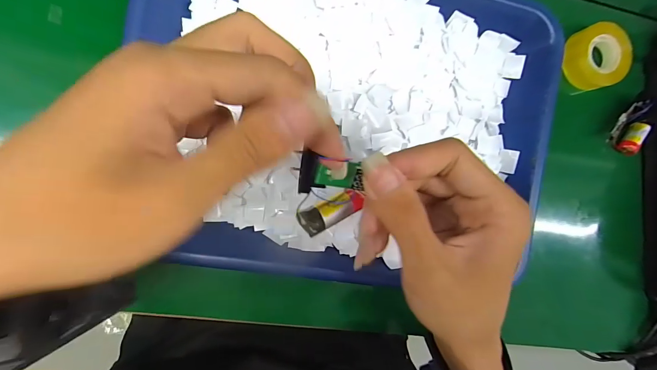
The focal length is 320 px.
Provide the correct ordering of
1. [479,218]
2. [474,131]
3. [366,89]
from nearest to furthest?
[479,218], [366,89], [474,131]

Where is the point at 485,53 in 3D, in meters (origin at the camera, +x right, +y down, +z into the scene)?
(0.139, -0.116, 0.284)

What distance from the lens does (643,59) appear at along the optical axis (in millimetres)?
329

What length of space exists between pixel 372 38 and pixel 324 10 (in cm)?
4.4

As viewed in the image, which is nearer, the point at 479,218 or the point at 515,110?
the point at 479,218

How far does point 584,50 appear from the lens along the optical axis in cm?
29.8

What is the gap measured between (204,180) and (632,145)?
393 millimetres

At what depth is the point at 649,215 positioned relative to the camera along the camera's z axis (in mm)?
328

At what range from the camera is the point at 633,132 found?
0.314 m

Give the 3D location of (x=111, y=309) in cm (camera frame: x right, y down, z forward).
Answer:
(-10.3, 5.9, 15.2)

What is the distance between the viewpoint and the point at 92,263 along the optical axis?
96 mm

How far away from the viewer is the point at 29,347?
13.2 centimetres

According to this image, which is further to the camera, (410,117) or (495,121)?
(495,121)

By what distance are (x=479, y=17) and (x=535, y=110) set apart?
9.2 centimetres

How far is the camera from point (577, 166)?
40.3 centimetres

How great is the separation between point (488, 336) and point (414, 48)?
0.688 feet

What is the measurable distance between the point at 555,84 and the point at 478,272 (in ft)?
0.676

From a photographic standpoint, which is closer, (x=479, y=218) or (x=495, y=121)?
(x=479, y=218)

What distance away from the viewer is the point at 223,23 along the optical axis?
0.128 m

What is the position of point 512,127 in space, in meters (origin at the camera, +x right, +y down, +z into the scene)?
(0.164, -0.051, 0.288)

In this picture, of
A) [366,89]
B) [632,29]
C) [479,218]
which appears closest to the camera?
[479,218]

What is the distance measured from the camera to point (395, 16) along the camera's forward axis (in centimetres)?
25.6

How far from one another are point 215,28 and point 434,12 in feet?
0.672
